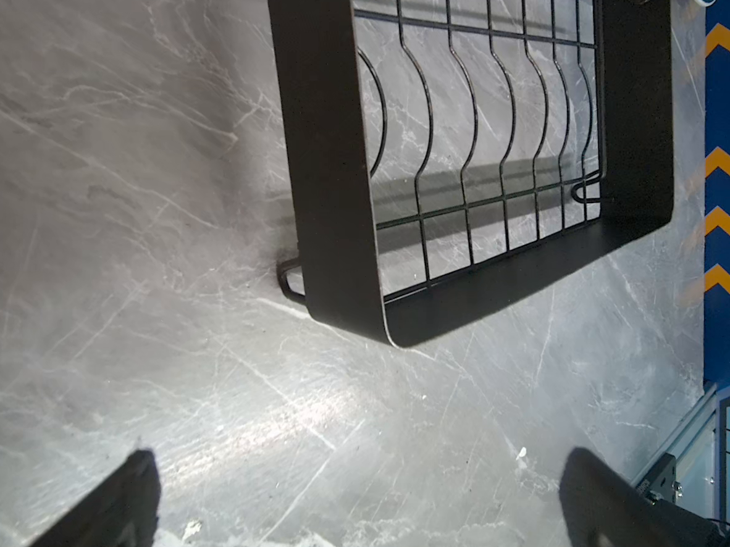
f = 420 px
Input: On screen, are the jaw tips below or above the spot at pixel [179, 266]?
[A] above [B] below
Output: [B]
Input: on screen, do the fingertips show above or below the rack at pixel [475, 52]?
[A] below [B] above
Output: [A]
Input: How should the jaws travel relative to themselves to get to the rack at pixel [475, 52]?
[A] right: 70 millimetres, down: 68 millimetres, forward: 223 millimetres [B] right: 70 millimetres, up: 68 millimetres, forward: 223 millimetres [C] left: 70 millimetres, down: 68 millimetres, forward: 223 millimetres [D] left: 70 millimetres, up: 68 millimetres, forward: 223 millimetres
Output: [B]
